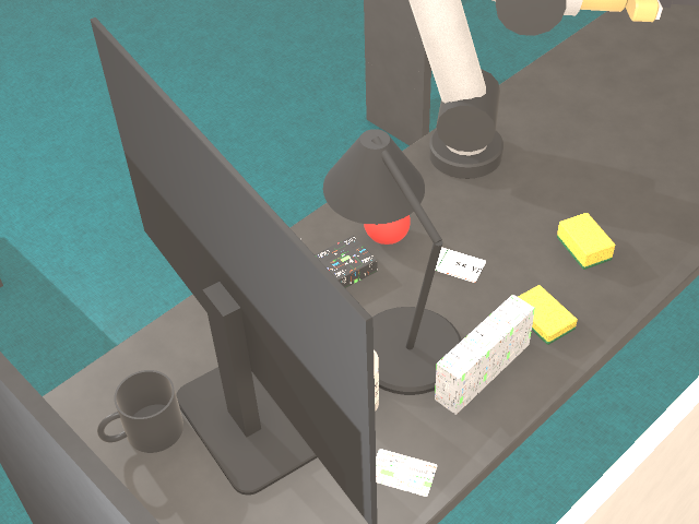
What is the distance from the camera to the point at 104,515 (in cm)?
101.6

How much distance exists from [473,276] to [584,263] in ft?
0.600

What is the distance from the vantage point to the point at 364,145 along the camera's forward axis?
1297mm

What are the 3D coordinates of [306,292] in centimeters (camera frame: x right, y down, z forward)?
(-4.4, 3.0, 99.0)

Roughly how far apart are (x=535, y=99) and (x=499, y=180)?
0.253 metres

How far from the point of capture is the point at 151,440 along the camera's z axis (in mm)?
1389

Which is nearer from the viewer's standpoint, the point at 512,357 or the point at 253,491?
the point at 253,491

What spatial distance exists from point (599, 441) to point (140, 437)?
4.760ft

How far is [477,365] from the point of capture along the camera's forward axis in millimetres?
1405

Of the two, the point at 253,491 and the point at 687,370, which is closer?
the point at 253,491

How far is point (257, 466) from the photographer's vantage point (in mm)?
1380

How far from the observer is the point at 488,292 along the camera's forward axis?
160.4 centimetres

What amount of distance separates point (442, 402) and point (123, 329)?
5.077ft

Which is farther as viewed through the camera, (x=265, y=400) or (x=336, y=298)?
(x=265, y=400)

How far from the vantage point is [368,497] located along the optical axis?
111.8cm

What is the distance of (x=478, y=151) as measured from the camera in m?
1.784

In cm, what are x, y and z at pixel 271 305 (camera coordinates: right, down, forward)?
(-8.9, 4.9, 111.4)

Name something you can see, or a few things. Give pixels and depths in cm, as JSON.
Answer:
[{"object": "mug", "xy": [144, 402], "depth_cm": 145.4}, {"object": "sponge", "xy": [548, 316], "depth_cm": 153.4}, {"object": "box", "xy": [483, 354], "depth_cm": 140.5}]
